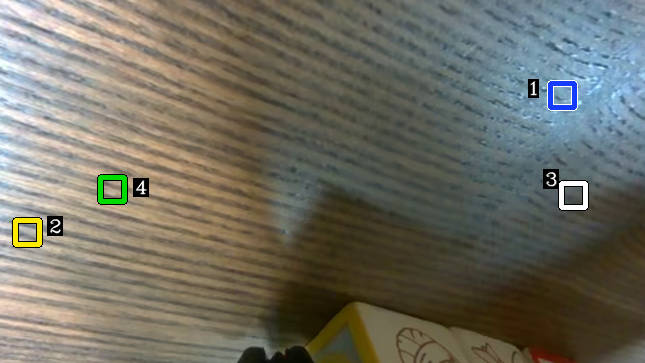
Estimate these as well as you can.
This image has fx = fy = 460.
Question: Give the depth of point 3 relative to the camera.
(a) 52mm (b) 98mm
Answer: (b) 98mm

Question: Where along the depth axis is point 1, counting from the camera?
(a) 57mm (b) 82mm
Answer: (b) 82mm

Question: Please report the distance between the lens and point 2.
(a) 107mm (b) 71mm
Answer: (b) 71mm

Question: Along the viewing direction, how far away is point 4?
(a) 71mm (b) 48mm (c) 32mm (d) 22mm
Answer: (a) 71mm

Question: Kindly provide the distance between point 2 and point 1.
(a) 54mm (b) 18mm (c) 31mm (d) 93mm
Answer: (d) 93mm

